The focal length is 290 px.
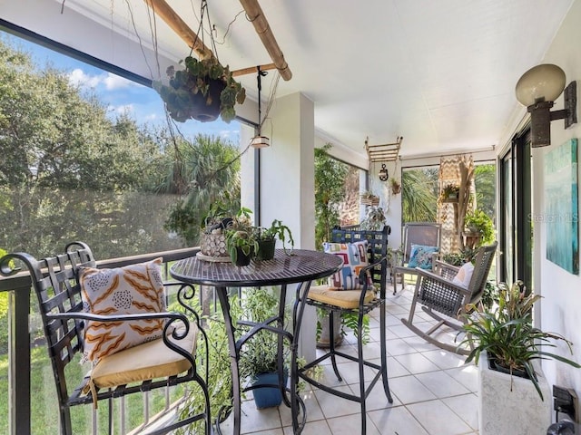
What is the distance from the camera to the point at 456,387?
221cm

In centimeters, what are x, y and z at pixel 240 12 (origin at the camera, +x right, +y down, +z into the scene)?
(-26, -104, 148)

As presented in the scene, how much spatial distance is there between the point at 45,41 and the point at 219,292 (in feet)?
4.59

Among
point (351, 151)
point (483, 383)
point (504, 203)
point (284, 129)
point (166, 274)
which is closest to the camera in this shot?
point (483, 383)

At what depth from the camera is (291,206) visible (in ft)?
8.25

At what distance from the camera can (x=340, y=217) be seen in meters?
4.85

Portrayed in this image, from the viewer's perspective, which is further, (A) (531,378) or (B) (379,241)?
(B) (379,241)

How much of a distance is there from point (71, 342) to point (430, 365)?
103 inches

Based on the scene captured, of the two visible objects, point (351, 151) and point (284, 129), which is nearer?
point (284, 129)

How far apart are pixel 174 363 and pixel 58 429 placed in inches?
34.8

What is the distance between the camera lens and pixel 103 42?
154 cm

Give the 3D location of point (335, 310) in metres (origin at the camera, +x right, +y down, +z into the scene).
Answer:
(0.30, 0.62, 1.93)

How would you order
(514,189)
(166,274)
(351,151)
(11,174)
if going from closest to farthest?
(11,174) < (166,274) < (514,189) < (351,151)

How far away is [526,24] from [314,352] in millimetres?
2709

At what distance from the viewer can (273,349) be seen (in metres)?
2.08

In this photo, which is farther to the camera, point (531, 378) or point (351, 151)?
point (351, 151)

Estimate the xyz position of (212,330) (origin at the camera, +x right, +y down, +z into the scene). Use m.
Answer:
(-0.52, 0.76, 1.95)

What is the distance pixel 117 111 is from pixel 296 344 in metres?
1.62

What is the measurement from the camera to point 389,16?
5.05 feet

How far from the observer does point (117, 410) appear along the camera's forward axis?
5.97 ft

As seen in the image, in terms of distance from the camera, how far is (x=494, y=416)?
4.87 feet

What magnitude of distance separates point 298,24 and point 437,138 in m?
3.40

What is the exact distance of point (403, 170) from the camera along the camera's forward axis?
18.9 feet
